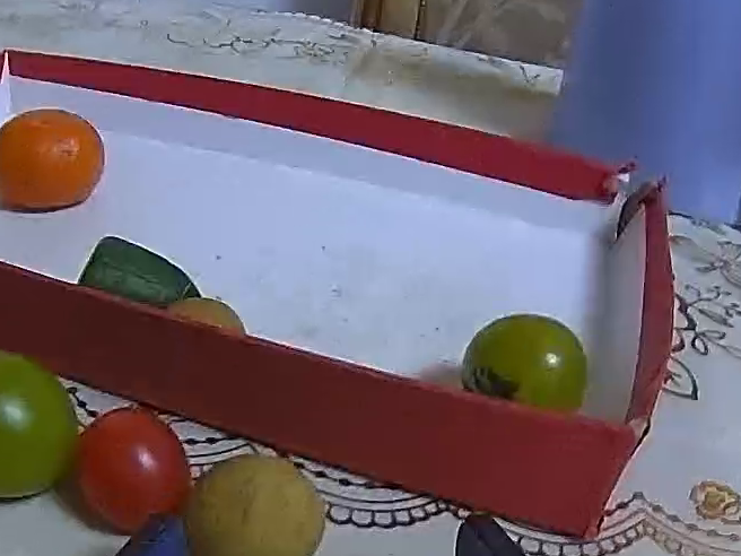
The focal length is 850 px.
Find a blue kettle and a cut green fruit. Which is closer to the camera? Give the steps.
Blue kettle: pixel (697, 75), depth ≈ 38.0 cm
Cut green fruit: pixel (138, 274), depth ≈ 23.5 cm
Depths: 23.5 < 38.0
Closer: cut green fruit
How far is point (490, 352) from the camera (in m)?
0.221
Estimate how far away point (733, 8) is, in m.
0.360
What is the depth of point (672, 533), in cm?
20.3
